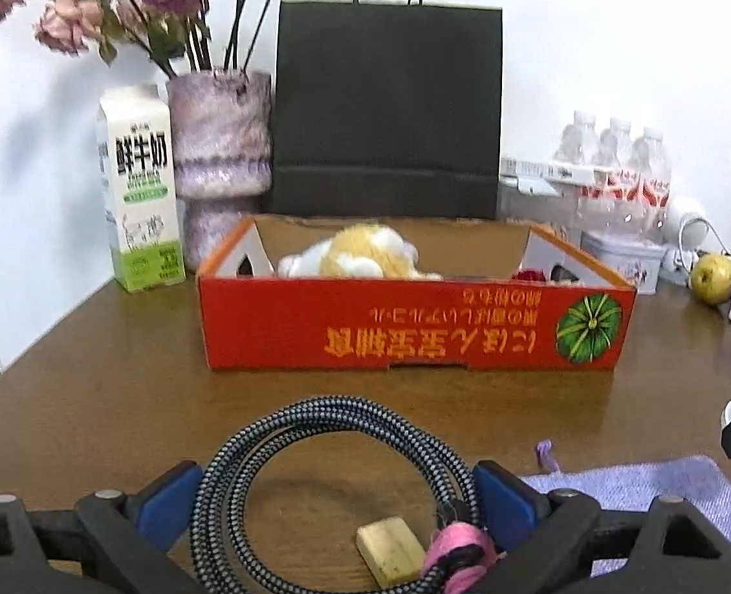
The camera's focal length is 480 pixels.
please estimate depth for pixel (110, 192)
(Unit: inches) Answer in a sentence.
Along the camera's viewing axis, pixel (110, 192) is 18.1 in out.
Going by depth from the camera, is pixel (506, 127) the nearer one relative to pixel (493, 222)?
no
Depth of pixel (621, 184) from the viewer, in inches? Answer in a sentence.
Looking through the camera, pixel (621, 184) is about 23.3 in away.
Is pixel (129, 50) nearer to the camera than pixel (240, 338), or the other way round? Answer in a sentence.
Between pixel (129, 50) and pixel (240, 338), the nearer to the camera turns out to be pixel (240, 338).
Work out how far pixel (629, 266) is from the camera's viewpoint. (Unit: inches) Answer in a sentence.
Pixel (629, 266) sits 21.3 in from the camera.
